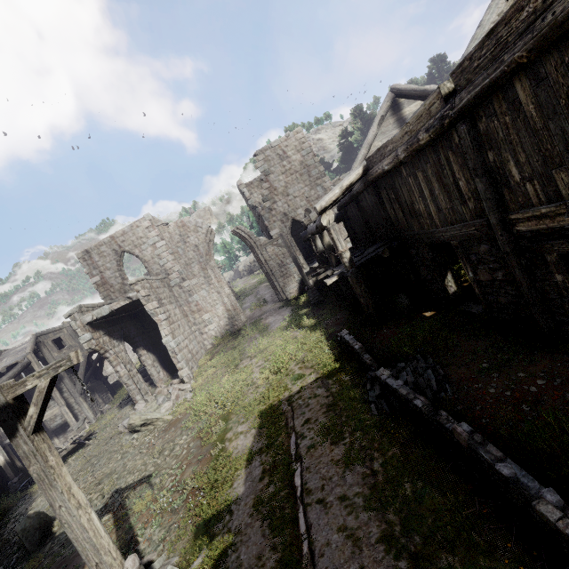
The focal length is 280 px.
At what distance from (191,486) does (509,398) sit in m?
7.82

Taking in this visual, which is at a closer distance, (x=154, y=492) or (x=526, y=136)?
(x=526, y=136)

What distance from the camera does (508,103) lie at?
4.63m

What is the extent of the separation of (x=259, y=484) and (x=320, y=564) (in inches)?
93.6

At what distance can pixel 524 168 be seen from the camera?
4879 millimetres

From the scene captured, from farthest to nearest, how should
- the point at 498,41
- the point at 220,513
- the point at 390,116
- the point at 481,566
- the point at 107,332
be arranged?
the point at 107,332
the point at 390,116
the point at 220,513
the point at 498,41
the point at 481,566

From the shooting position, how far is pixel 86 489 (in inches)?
431

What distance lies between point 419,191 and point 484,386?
5.24 m

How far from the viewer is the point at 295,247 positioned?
22.0m

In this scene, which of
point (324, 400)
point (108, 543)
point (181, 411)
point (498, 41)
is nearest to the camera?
point (498, 41)

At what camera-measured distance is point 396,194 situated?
925 centimetres

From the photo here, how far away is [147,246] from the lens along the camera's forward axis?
2072 centimetres

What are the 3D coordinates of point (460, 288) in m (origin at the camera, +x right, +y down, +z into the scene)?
(5.50, 0.13, 8.91)

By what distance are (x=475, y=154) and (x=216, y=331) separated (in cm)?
1893

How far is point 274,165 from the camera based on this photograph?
2169 centimetres

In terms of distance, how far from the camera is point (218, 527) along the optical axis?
5.92 m

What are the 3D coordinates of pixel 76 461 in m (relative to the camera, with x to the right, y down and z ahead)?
(-10.99, 9.35, 15.00)

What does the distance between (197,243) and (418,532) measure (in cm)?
2040

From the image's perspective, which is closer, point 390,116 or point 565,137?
point 565,137

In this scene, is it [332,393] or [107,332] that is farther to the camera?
[107,332]

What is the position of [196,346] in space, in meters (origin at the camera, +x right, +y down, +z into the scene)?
(-6.00, 4.19, 19.28)

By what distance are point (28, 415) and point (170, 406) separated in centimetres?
1005

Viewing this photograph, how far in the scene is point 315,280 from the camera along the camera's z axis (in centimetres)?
1978
